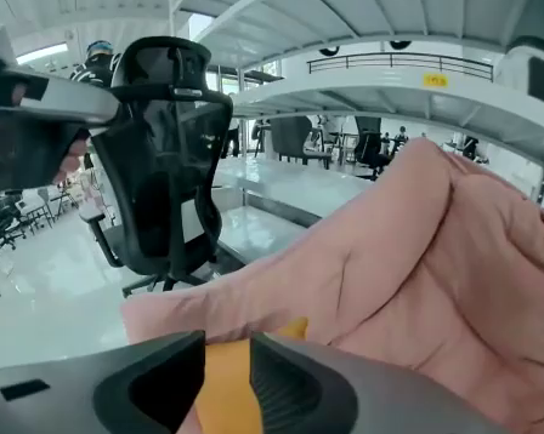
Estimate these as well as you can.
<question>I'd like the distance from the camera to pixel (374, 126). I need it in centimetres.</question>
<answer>approximately 219.7 centimetres</answer>
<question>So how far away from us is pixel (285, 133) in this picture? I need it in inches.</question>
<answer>approximately 58.2 inches</answer>
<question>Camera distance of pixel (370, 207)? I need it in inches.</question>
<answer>approximately 12.6 inches</answer>
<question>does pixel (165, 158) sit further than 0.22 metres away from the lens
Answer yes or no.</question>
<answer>yes</answer>
